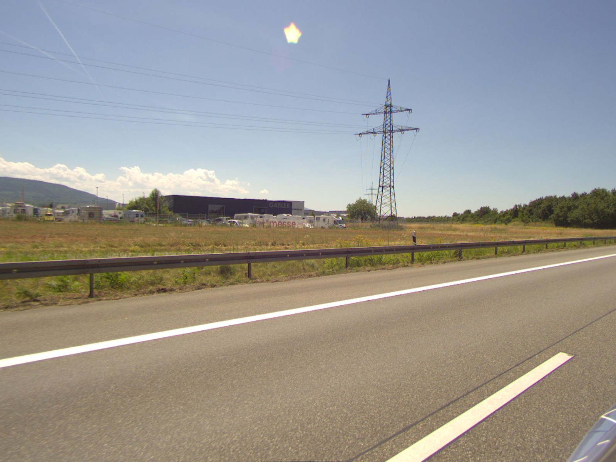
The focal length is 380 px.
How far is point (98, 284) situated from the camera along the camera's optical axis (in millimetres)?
10048

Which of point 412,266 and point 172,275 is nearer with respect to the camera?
point 172,275

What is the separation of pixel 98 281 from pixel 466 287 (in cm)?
939

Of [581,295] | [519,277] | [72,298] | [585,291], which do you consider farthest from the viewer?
[519,277]

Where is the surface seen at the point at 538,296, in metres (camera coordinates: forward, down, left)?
(8.14, 1.34, -4.89)

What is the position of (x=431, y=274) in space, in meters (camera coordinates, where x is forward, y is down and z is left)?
(11.87, 1.29, -3.82)

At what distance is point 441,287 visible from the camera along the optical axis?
9324 millimetres

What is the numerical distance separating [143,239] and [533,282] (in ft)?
47.9

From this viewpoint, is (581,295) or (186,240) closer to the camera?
(581,295)

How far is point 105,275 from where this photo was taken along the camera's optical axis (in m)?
9.87

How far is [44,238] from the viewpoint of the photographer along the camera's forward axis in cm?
1574

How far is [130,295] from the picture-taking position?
26.5 ft

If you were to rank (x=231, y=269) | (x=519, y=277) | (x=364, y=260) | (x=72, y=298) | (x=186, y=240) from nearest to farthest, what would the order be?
(x=72, y=298) < (x=519, y=277) < (x=231, y=269) < (x=364, y=260) < (x=186, y=240)

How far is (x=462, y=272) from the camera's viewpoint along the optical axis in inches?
487

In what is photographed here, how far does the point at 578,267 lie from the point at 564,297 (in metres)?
7.50

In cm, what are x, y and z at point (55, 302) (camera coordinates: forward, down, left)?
(728, 130, 480)

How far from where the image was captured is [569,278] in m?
10.9

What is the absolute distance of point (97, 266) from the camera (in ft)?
27.0

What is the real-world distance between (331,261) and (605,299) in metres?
8.93

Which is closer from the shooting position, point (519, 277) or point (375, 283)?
point (375, 283)

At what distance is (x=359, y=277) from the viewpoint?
1114 cm

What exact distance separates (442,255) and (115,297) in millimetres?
14647

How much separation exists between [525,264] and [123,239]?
17.1 meters
